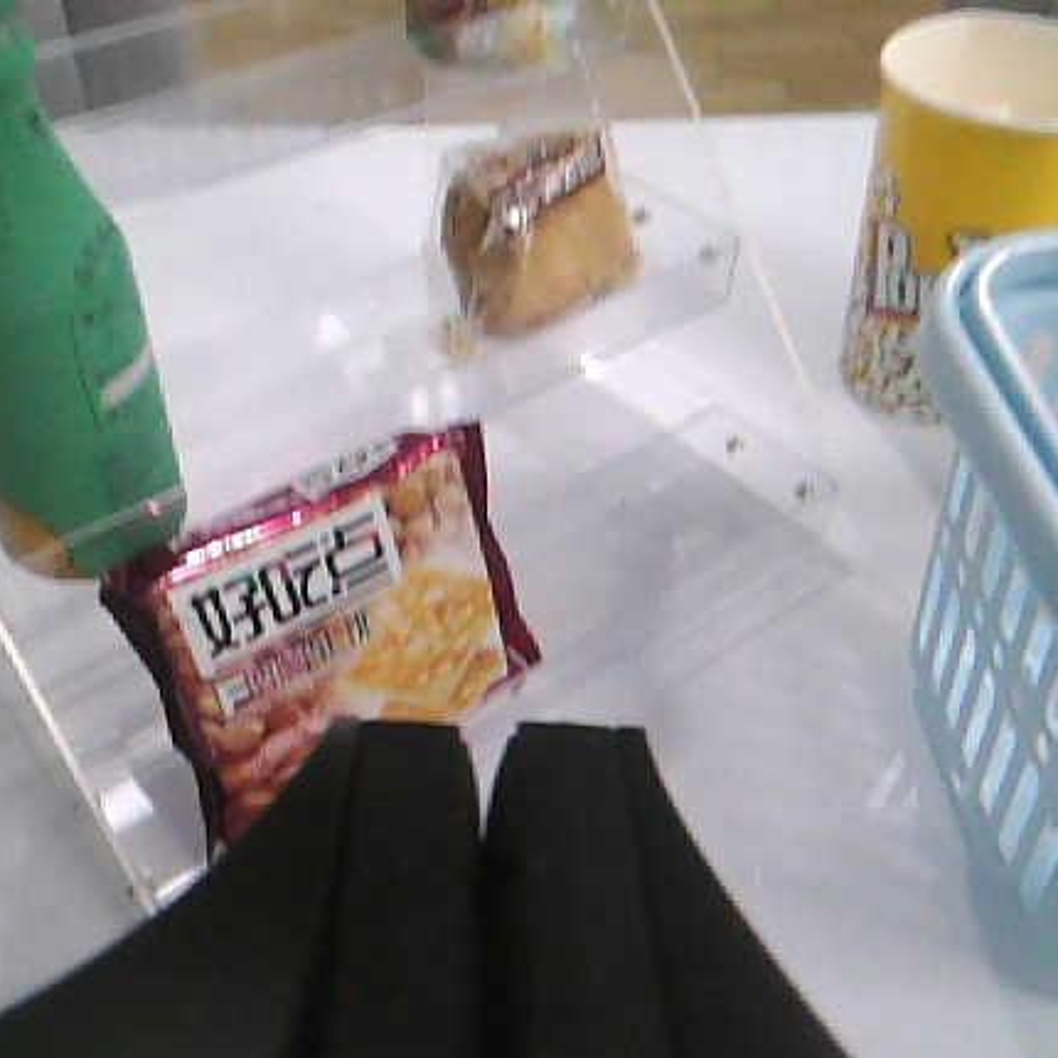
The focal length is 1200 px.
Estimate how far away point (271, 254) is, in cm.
75.8
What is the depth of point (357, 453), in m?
0.430
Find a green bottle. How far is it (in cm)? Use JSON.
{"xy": [13, 264], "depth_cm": 33.1}
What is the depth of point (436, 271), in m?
0.517
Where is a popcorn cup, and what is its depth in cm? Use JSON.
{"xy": [997, 111], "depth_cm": 50.9}
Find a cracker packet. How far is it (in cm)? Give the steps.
Pixel: (353, 591)
Endpoints: (165, 710), (496, 542)
Apparent span = sqrt((496 - 165)^2 + (710 - 542)^2) = 371 px
Real span ≈ 13.5 cm
Depth = focal length * real span / apparent span = 1200 * 13.5 / 371 = 43.7 cm
